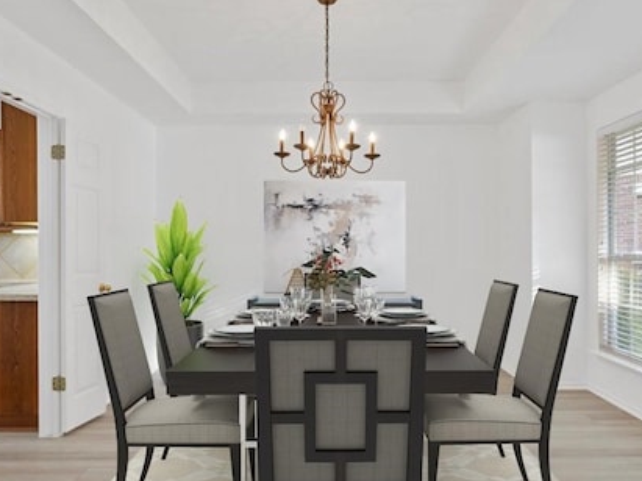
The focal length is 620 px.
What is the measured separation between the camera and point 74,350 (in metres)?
4.14

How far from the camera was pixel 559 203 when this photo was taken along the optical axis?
17.1 feet

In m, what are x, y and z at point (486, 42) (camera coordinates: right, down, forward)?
(1.21, -1.44, 4.57)

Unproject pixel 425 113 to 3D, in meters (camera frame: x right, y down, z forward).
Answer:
(0.95, -1.15, 5.65)

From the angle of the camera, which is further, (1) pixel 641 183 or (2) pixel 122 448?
(1) pixel 641 183

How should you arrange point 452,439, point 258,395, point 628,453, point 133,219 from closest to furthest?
point 258,395 → point 452,439 → point 628,453 → point 133,219

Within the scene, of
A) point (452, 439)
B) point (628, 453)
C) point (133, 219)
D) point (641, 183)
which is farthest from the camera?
point (133, 219)

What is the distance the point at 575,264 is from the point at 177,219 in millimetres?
3406

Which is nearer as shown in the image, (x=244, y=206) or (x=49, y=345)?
(x=49, y=345)

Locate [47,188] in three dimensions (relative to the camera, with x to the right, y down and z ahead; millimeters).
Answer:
(-1756, -335, 4043)

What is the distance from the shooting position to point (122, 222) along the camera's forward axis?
5155 mm

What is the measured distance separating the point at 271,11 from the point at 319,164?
995 millimetres

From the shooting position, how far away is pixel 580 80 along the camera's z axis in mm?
4564

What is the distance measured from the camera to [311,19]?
406cm

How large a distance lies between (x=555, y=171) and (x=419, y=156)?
1369 millimetres

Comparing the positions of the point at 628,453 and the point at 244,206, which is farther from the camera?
the point at 244,206

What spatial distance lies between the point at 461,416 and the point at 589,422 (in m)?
1.99

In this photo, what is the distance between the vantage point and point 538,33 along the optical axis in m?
3.66

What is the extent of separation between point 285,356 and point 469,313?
4.61 m

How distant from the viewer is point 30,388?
4083mm

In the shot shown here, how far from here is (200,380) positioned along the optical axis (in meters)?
2.25

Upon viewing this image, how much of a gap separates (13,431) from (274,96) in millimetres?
3356

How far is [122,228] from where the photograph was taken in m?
5.15
